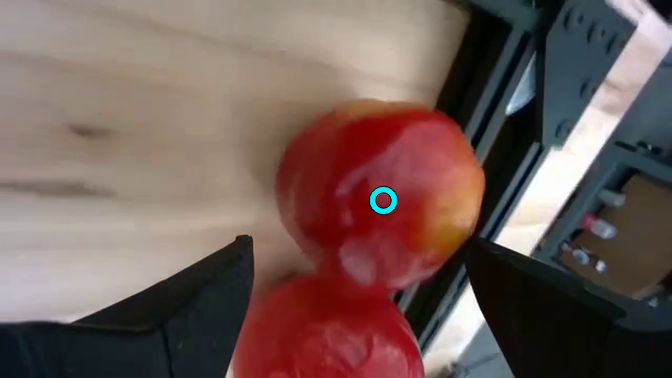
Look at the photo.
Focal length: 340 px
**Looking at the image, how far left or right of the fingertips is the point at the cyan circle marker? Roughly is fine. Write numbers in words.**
right by three millimetres

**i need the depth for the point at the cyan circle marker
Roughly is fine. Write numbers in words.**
ninety-four millimetres

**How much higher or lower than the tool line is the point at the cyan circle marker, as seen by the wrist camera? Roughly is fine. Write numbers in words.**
up by twenty millimetres

